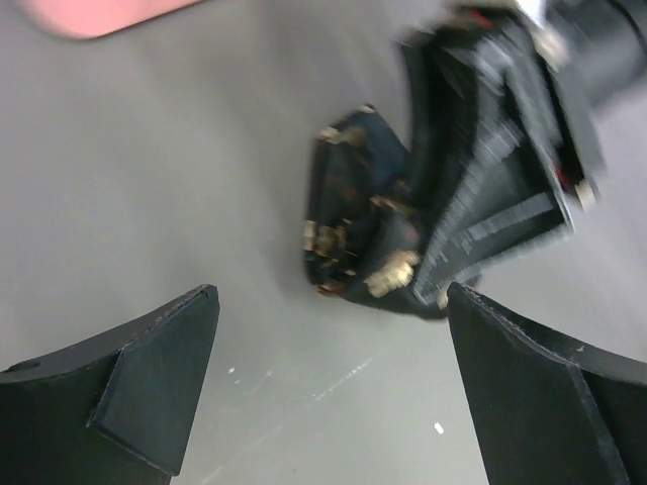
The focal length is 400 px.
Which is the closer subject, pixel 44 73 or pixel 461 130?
pixel 461 130

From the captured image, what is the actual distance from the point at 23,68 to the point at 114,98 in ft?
0.140

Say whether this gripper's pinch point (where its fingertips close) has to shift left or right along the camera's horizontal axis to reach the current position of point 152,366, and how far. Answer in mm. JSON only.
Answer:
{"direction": "left", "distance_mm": 45}

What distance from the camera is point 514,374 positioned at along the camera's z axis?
3.72 inches

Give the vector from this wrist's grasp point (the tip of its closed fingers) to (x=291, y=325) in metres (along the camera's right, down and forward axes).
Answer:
(-0.023, 0.030, 0.084)

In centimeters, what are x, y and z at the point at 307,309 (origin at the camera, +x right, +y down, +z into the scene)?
(-1.3, 4.0, 23.9)

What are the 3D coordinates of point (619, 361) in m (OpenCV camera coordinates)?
(0.059, 0.024, 0.079)

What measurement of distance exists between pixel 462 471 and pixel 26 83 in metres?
0.344

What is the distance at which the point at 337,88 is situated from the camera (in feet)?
0.911

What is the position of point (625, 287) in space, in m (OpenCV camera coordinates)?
(0.281, 0.042, 0.370)

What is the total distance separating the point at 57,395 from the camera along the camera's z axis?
0.211ft

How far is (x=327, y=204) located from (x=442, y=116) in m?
0.089

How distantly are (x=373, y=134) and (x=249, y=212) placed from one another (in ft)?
0.325

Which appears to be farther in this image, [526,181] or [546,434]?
[526,181]

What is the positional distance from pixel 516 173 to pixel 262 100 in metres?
0.160

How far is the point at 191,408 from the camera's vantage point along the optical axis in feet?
0.404

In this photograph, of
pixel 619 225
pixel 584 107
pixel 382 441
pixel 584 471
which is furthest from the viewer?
pixel 619 225

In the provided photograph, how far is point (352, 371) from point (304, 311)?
48 mm

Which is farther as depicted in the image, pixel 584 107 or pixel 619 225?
pixel 619 225

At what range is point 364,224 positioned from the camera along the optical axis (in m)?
0.232

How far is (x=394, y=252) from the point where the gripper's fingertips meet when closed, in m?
0.057

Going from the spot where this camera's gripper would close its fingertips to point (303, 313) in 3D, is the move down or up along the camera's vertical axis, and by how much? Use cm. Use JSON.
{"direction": "down", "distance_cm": 2.3}

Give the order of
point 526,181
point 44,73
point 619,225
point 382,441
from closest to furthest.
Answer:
point 526,181 < point 44,73 < point 382,441 < point 619,225

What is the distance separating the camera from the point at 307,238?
0.246 m

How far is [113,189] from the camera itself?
0.208 meters

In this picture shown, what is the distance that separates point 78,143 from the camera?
20.5cm

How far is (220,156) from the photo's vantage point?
0.235 metres
